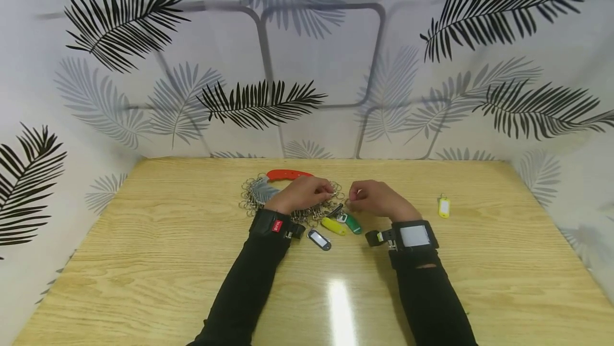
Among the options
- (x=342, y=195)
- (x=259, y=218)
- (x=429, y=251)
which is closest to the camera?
(x=429, y=251)

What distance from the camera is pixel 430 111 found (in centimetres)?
54.7

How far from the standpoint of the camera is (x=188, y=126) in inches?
23.11

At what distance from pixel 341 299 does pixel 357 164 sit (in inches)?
14.19

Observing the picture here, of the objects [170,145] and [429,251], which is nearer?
[429,251]

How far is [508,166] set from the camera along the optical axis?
2.107ft

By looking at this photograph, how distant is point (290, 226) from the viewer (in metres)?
0.453

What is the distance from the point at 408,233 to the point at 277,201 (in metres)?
0.225

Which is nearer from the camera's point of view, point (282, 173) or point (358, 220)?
point (358, 220)

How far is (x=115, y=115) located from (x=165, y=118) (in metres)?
0.096

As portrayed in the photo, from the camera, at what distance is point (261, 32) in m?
0.401

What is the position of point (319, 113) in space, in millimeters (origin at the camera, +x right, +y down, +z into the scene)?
(29, -142, 533)

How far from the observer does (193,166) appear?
0.669 m

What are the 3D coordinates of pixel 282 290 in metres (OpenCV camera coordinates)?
(-0.042, 0.234, 0.447)

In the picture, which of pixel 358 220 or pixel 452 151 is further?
pixel 452 151

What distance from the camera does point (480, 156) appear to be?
0.650m

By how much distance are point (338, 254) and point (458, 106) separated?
440mm

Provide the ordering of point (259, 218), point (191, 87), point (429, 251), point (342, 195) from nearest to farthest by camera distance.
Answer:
point (429, 251) → point (259, 218) → point (191, 87) → point (342, 195)

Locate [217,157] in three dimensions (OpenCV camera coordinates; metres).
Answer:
(-0.247, -0.051, 0.691)

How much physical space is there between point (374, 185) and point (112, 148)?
623 millimetres

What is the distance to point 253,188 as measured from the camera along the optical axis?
58.1 cm

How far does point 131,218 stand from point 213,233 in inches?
7.92

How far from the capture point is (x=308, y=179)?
1.650 ft
